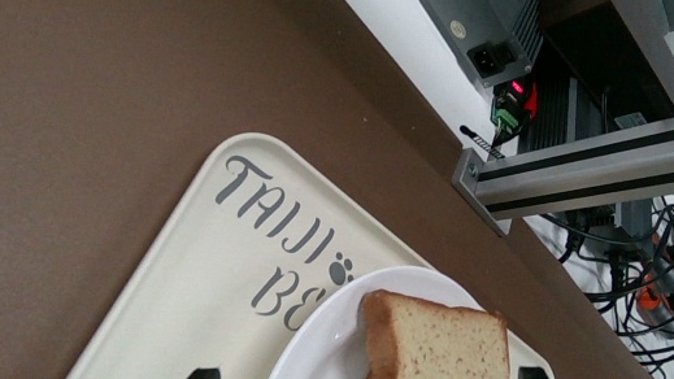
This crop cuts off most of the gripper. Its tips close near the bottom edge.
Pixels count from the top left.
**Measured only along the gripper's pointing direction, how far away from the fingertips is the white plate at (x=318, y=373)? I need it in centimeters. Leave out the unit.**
10.9

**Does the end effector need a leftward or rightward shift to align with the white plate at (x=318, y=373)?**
left

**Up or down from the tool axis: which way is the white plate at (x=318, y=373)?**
down

